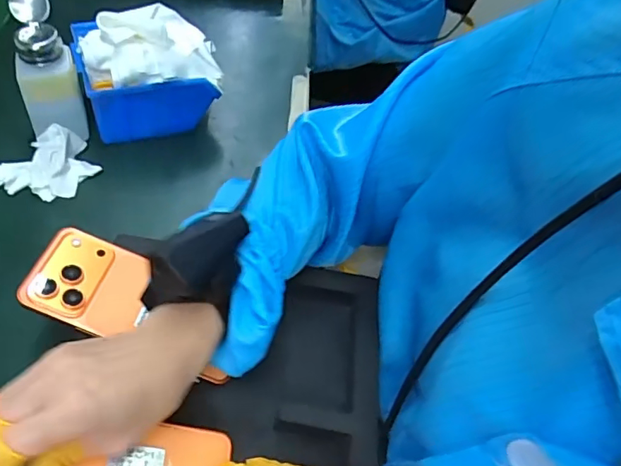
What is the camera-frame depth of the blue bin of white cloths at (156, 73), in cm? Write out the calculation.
Edge pixels: (83, 84), (217, 63)
Physical span parallel to the image plane ≈ 14.4 cm
Span in the image = √((217 − 83)² + (84 − 63)²) = 136 px
Focal length ≈ 510 px
Distance = focal length × physical span ÷ span in the image = 510 × 14.4 ÷ 136 = 54.0 cm
